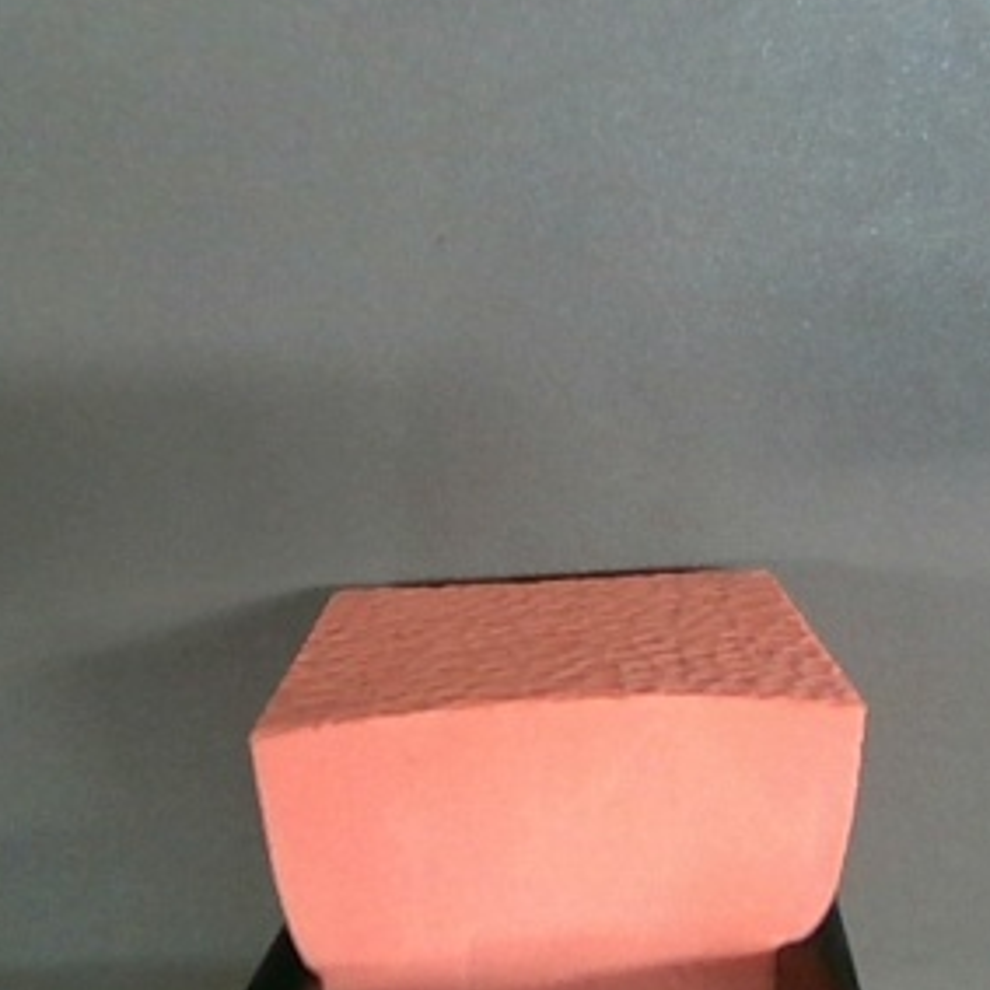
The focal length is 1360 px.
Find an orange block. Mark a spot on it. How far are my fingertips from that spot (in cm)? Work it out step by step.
Where the fingertips would meet: pixel (565, 946), depth: about 16.4 cm
Orange block: pixel (557, 806), depth: about 13.2 cm
Forward = object depth - fingertip depth = 13.2 - 16.4 = -3.2 cm
Right of the fingertips: about 0.1 cm
Down from the fingertips: about -2.5 cm
Distance = sqrt(forward^2 + right^2 + down^2) = sqrt((-3.2)^2 + 0.1^2 + (-2.5)^2) = 4.1 cm
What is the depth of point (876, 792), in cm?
21.4
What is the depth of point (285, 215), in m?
0.19
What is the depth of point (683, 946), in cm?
13.5
